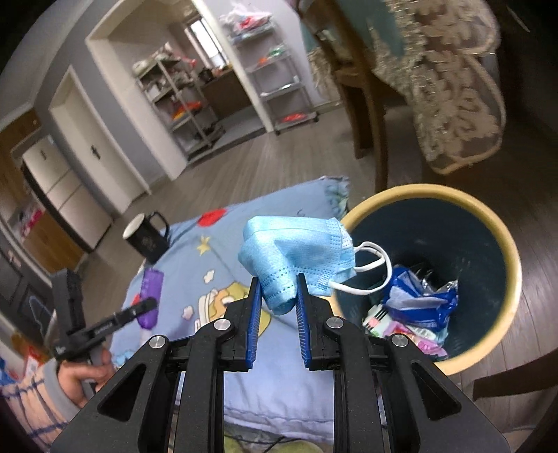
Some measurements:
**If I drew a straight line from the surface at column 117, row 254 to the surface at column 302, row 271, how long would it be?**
78.2 inches.

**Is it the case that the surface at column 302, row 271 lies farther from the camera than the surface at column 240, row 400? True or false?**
False.

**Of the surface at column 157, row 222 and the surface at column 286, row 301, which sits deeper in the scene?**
The surface at column 157, row 222.

